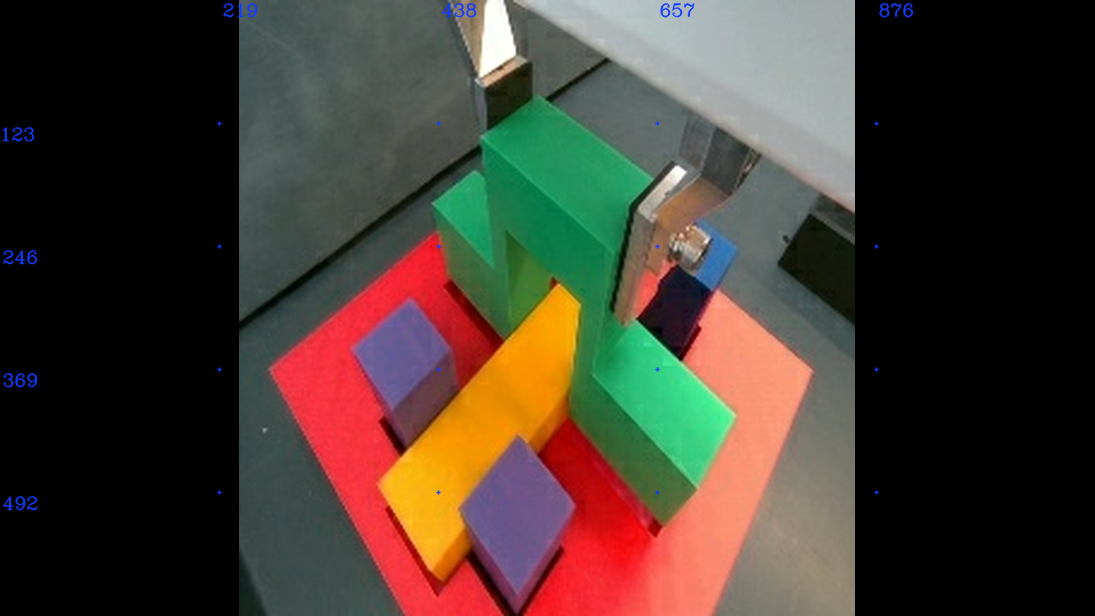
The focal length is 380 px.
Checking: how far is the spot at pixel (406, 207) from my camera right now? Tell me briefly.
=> 35.0 centimetres or so.
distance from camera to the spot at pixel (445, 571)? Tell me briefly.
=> Looks like 16.0 centimetres.
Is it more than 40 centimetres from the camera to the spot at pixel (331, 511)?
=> no
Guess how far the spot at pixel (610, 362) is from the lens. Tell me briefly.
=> Roughly 16.9 centimetres.
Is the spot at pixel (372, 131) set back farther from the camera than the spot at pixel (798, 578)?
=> yes
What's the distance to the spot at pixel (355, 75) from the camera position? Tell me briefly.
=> About 31.3 centimetres from the camera.
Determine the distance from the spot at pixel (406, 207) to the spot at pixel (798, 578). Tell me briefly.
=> 36.4 centimetres or so.
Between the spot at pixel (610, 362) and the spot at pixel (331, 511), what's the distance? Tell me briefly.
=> About 18.6 centimetres, straight-line.
